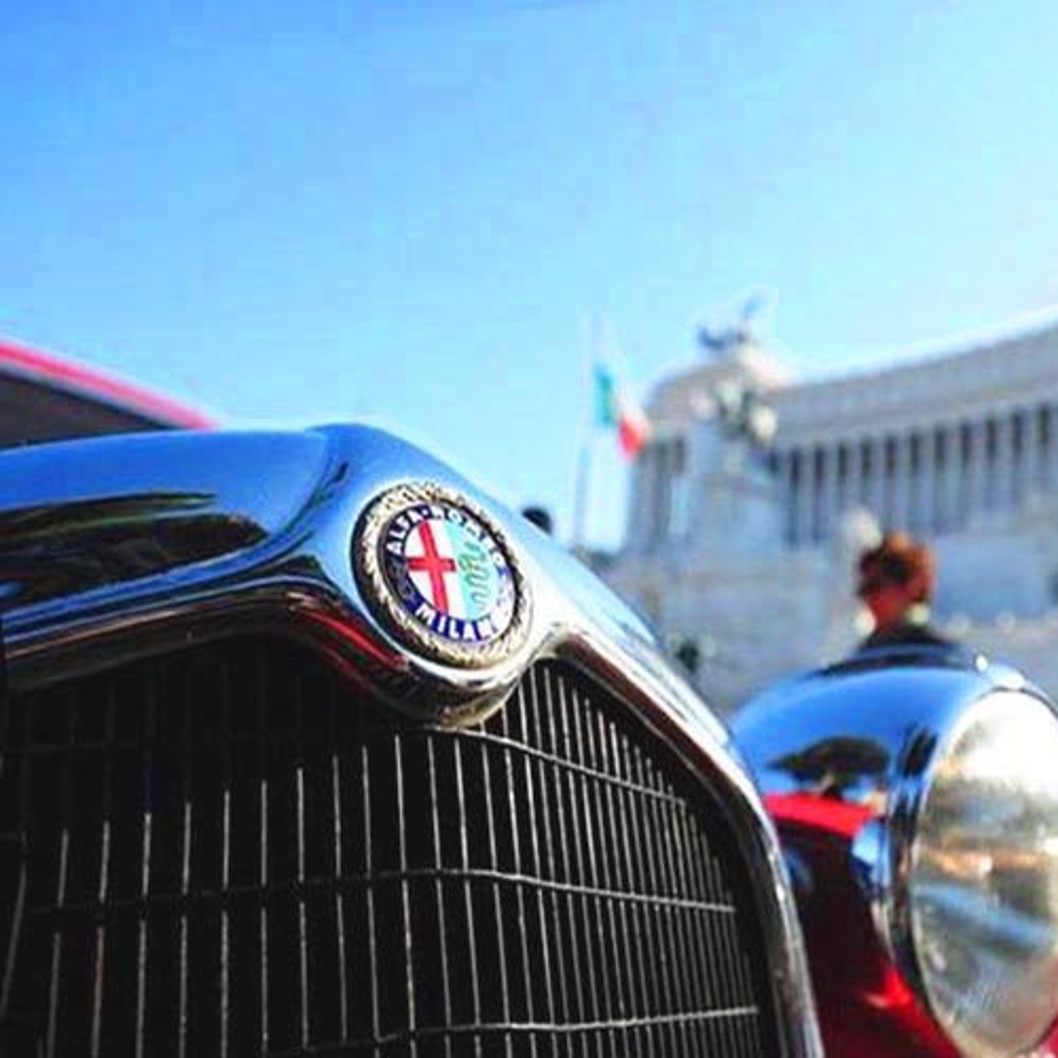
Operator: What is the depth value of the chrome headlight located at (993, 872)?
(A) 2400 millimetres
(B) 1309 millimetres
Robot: B
